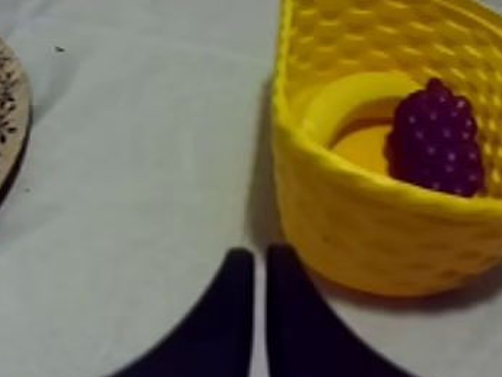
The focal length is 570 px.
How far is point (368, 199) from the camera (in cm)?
24.5
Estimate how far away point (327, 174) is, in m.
0.245
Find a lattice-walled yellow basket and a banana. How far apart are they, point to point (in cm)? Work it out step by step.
Lattice-walled yellow basket: pixel (394, 238), depth ~ 26.2 cm
Banana: pixel (364, 95), depth ~ 40.1 cm
Difference across the image ~ 7.7 cm
Depth difference = 40.1 - 26.2 = 13.9 cm
Total distance = sqrt(difference across the image**2 + depth difference**2) = sqrt(7.7**2 + 13.9**2) = 15.9 cm
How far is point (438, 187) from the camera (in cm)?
35.1
